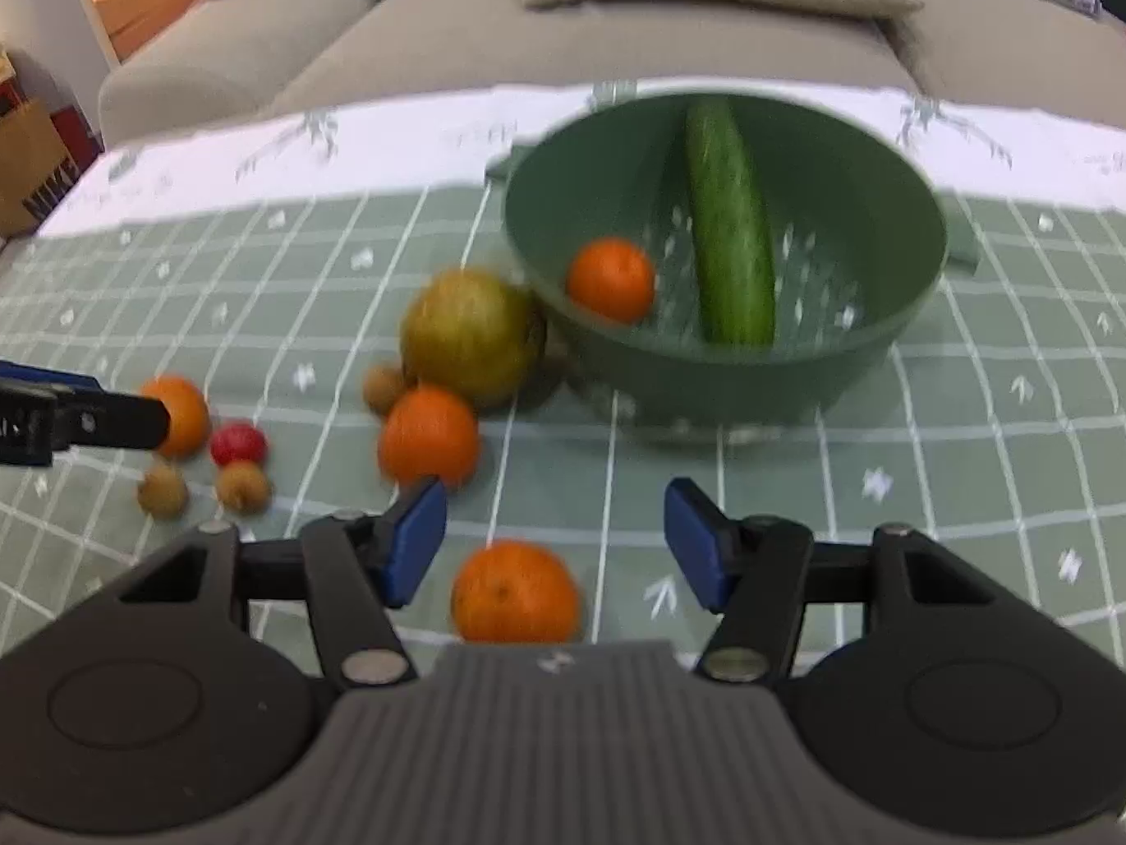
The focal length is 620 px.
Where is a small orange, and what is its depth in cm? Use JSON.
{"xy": [611, 281], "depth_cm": 29.5}
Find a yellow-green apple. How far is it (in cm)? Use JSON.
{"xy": [475, 337], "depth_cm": 25.6}
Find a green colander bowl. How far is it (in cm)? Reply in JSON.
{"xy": [853, 357], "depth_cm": 19.9}
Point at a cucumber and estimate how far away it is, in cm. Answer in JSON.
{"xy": [730, 234], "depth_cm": 27.7}
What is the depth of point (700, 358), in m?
0.200
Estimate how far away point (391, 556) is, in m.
0.094
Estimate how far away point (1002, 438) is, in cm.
24.1
